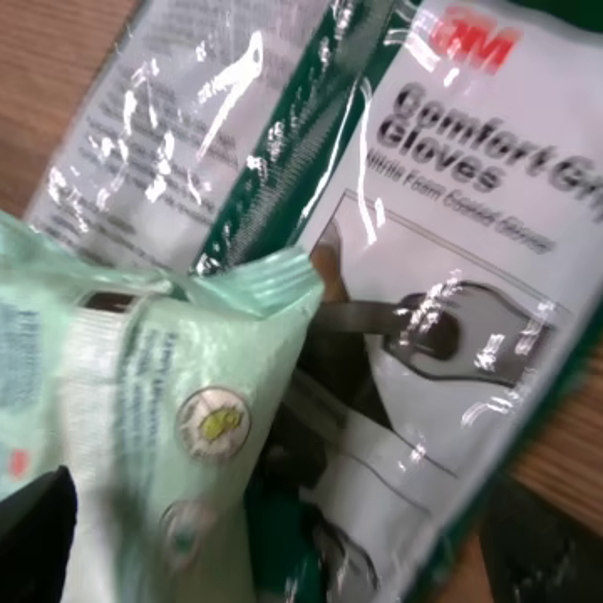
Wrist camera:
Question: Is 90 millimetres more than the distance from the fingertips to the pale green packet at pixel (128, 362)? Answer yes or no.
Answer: Yes.

